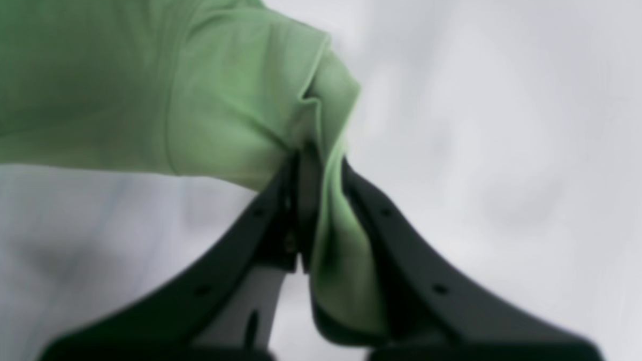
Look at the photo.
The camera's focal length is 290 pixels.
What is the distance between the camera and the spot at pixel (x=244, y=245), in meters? 0.072 meters
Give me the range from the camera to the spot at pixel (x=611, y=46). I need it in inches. 6.1 inches
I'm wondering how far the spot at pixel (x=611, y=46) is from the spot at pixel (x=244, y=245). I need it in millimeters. 212 millimeters
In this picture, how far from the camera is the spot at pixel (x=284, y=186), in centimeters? 9.9 centimeters
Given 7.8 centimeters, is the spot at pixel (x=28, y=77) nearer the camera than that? no
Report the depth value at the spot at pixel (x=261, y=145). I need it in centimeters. 13.2 centimeters
